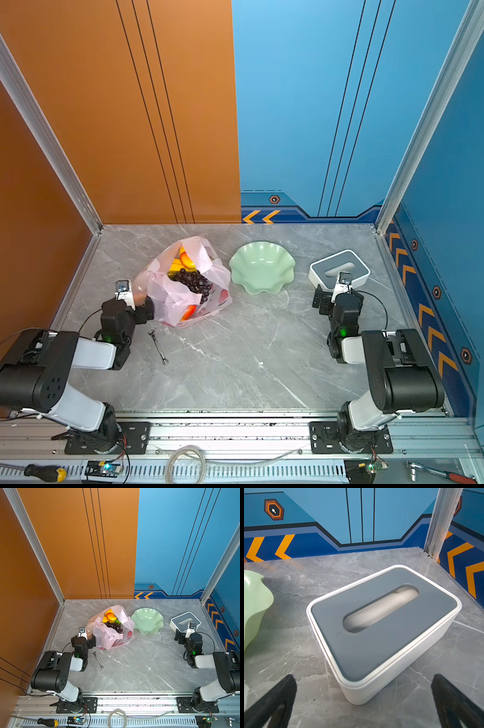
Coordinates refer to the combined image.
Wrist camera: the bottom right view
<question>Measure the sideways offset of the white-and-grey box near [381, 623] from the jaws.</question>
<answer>Just about 2.1 cm to the right.</answer>
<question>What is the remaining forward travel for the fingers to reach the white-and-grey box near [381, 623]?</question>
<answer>Around 6.9 cm to go.</answer>
